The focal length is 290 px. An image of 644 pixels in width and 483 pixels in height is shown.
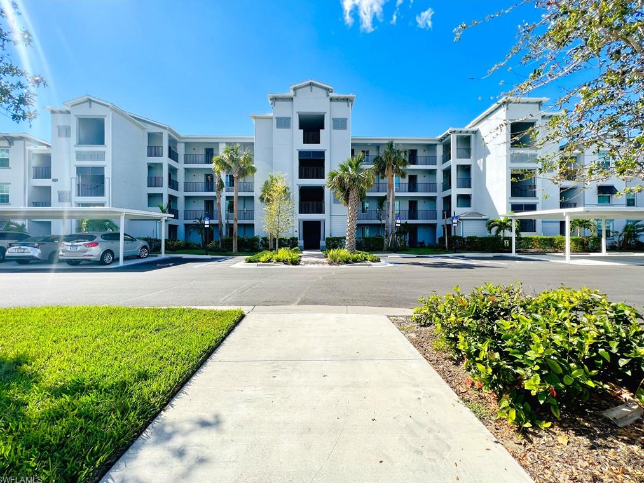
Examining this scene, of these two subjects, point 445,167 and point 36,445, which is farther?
point 445,167

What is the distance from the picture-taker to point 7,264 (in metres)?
17.0

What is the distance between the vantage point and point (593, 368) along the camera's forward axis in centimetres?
280

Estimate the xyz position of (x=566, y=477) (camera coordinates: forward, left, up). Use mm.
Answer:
(2030, -1723, -1666)

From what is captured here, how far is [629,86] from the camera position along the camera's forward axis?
3.55 m

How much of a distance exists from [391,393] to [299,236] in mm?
24850

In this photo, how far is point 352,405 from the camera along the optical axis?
2920mm

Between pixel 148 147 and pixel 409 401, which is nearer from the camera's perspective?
pixel 409 401

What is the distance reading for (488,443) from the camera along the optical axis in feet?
7.83

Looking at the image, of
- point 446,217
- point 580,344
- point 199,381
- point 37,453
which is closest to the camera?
point 37,453

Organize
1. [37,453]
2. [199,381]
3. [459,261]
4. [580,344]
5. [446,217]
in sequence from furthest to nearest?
[446,217] > [459,261] > [199,381] > [580,344] > [37,453]

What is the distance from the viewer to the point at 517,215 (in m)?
22.8

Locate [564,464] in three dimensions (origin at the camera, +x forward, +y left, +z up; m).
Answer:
(2.16, -1.82, -1.67)

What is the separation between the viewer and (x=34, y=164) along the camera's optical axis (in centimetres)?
2838

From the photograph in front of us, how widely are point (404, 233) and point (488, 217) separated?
8316 mm

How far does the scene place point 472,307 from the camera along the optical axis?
149 inches

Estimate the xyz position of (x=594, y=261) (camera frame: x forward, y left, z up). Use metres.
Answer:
(18.65, -17.61, -1.29)

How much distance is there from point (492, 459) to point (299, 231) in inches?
1025

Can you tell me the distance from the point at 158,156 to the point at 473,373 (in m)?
34.1

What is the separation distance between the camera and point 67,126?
26.3 metres

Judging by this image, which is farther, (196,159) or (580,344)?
(196,159)

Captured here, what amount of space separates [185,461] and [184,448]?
0.15 meters

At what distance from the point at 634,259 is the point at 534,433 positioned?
26.1 meters
